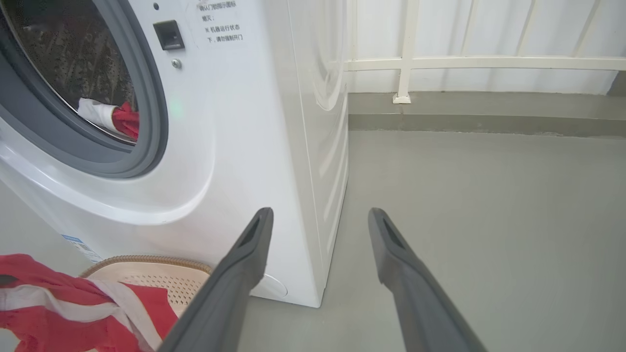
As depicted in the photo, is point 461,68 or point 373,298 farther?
point 461,68

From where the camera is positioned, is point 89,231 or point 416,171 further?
point 416,171

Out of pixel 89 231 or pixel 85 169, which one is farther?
pixel 89 231

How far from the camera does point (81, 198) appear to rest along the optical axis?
383 millimetres

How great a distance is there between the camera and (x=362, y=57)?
90.0 centimetres

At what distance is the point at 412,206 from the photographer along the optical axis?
605 mm

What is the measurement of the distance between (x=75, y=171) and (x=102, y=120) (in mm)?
90

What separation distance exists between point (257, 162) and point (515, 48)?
1042mm

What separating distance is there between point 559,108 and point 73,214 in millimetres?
1384

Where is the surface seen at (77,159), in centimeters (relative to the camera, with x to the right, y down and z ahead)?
(-34.6, -2.4, 33.8)

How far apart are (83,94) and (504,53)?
3.916 feet

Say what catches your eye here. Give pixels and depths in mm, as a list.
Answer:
- white railing [469,62]: 822 mm
- low grey kerb [488,105]: 864 mm

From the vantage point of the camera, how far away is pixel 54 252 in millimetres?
628

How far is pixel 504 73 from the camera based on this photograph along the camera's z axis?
0.905 m

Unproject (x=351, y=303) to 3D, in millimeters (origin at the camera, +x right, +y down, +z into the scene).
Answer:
(72, 233, 429)

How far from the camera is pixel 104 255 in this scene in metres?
0.497

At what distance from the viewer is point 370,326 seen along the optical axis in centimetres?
39.6

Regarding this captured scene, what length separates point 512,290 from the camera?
41.1cm
